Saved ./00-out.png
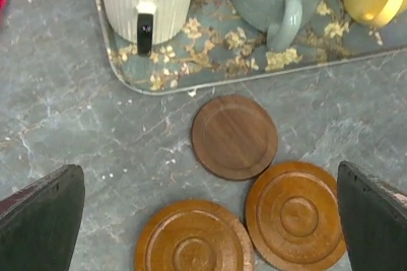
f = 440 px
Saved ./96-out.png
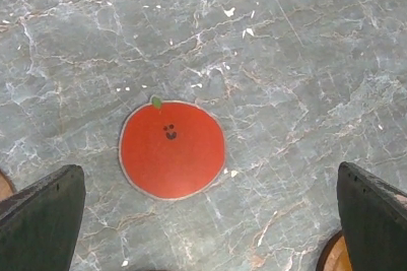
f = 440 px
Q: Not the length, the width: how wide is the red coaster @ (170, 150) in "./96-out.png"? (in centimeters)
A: 8.7 centimetres
